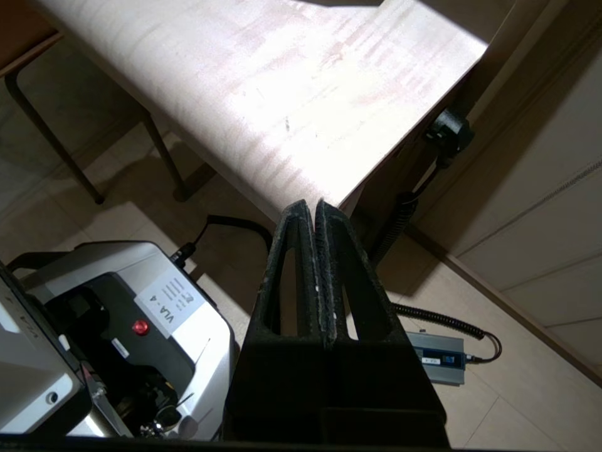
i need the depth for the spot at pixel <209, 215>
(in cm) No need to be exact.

112cm.

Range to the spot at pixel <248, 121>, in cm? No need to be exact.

30cm.

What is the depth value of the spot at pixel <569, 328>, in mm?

904mm.

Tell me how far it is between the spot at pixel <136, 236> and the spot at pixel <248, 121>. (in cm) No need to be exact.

89cm.

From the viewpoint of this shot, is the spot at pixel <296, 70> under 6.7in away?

No.

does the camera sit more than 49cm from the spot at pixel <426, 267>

Yes.

